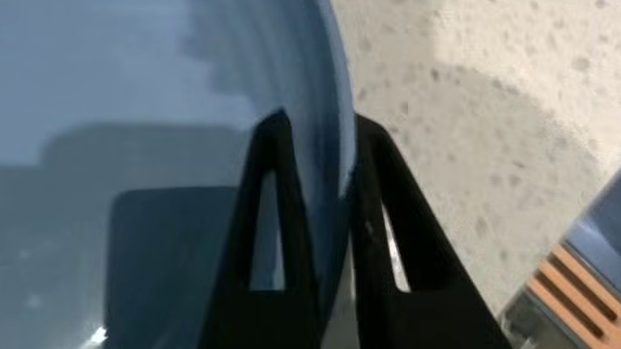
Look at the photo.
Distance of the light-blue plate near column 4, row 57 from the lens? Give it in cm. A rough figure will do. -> About 13 centimeters
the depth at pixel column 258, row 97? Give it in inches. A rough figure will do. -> About 5 inches
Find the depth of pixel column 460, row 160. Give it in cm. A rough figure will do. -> About 14 centimeters
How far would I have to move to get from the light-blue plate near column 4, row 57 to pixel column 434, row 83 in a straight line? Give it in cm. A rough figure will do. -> About 11 centimeters
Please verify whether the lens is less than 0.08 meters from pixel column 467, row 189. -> No
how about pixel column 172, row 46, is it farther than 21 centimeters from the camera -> No
